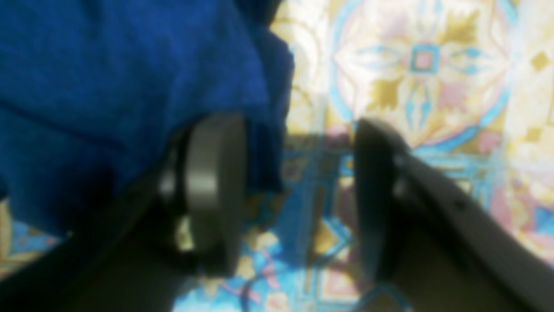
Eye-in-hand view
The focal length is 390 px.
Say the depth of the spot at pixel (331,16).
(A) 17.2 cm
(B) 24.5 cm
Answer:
A
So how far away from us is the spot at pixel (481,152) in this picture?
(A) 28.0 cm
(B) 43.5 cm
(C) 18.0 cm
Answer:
C
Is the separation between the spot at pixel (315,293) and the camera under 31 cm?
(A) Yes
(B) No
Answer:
A
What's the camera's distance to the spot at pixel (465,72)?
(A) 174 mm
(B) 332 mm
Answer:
A
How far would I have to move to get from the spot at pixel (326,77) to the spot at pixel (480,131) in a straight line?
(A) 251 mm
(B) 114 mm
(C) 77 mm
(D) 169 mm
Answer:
C
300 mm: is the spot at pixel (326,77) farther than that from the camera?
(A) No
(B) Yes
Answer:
A
